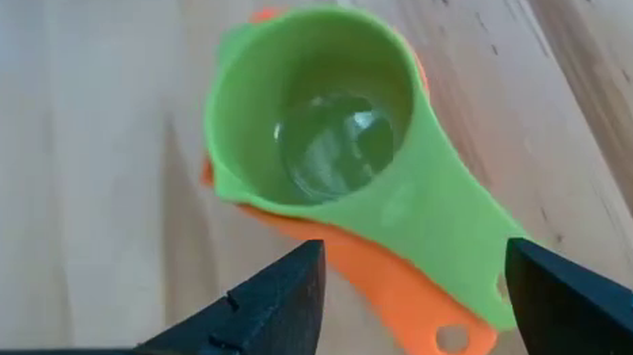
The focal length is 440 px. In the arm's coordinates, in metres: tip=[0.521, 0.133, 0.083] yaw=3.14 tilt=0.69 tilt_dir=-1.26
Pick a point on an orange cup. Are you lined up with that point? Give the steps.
Orange cup: pixel (399, 302)
Where the gripper would land, going straight down: (436, 268)
Gap right in the picture ≈ -0.013 m
Gap up in the picture ≈ -0.010 m
Picture right, in the arm's axes = (cos(yaw), sin(yaw)) = (cos(3.14), sin(3.14)) = (-1.000, 0.002)
Picture up, in the arm's axes = (-sin(yaw), cos(yaw)) = (-0.002, -1.000)
Move = gap right × picture right + gap up × picture up = -0.013 × (-1.000, 0.002) + (-0.010) × (-0.002, -1.000) = (0.013, 0.010) m
Goal = tip + move = (0.521, 0.133) + (0.013, 0.010) = (0.534, 0.143) m
Distance to move = √(0.013² + 0.010²) = 0.016 m
Lined up (within 0.02 m)? 0.016 < 0.02, so yes
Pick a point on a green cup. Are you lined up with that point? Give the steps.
Green cup: pixel (317, 126)
Where the gripper would land, going straight down: (436, 268)
Gap right in the picture ≈ -0.057 m
Gap up in the picture ≈ 0.070 m
Picture right, in the arm's axes = (cos(yaw), sin(yaw)) = (cos(3.14), sin(3.14)) = (-1.000, 0.002)
Picture up, in the arm's axes = (-sin(yaw), cos(yaw)) = (-0.002, -1.000)
Move = gap right × picture right + gap up × picture up = -0.057 × (-1.000, 0.002) + 0.070 × (-0.002, -1.000) = (0.057, -0.070) m
Goal = tip + move = (0.521, 0.133) + (0.057, -0.070) = (0.578, 0.063) m
Distance to move = √(0.057² + (-0.070)²) = 0.090 m
Lined up (within 0.02 m)? 0.090 ≥ 0.02, so no
